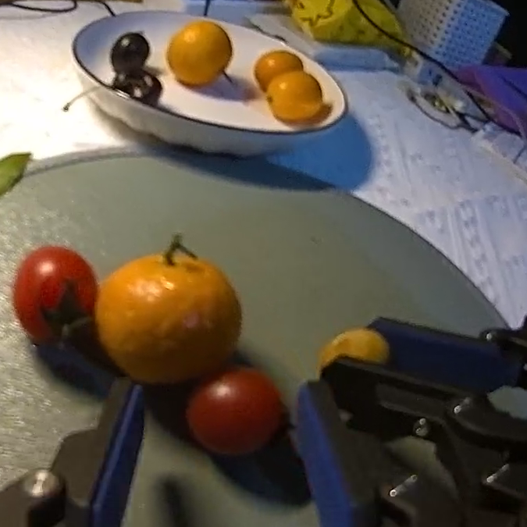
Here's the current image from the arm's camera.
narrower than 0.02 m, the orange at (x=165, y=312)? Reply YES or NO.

NO.

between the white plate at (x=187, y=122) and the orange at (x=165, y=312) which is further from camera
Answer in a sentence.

The white plate is the farther one.

